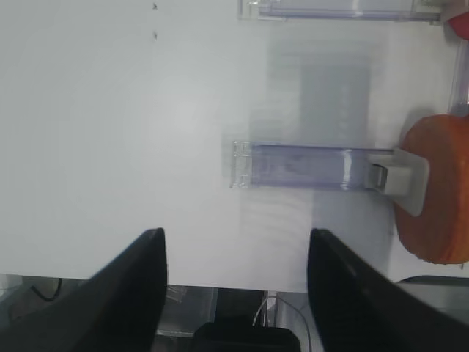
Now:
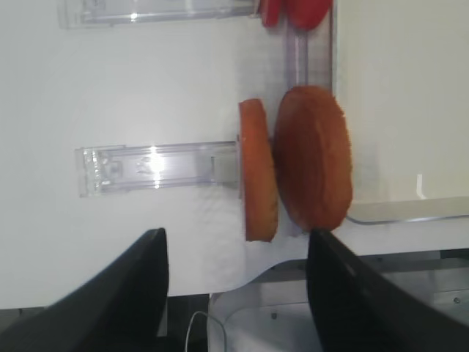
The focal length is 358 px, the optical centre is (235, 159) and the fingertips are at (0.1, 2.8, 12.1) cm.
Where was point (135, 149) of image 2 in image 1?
[290, 147]
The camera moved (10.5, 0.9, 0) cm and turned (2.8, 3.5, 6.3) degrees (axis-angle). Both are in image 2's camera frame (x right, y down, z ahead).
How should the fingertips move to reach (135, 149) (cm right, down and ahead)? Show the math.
Same point in image 1: (290, 147)
Lens distortion: small
With the camera's turn undone = (290, 147) rotated by (-2.8, -3.5, -6.3) degrees = (267, 160)
Shift in x = 267 - 135 = 132 px
Pixels from centre = 267 - 235 = 32 px
Depth = (focal length · move right - pixels from centre · move ahead) / shift = (358 · 10.5 - 32 · 0) / 132 = (3759 - 0) / 132 = 3759 / 132 = 28.5 cm
Right of the camera = (x - centre x) · depth / focal length = (135 - 235) · 28.5 / 358 = -8.0 cm
Down from the camera = (y - centre y) · depth / focal length = (149 - 159) · 28.5 / 358 = -0.8 cm
Offset = (right, down, depth) - fingertips = (-8.0, -0.8, 28.5) - (0.1, 2.8, 12.1) = (-8.1, -3.6, 16.4) cm
Between the fingers? no
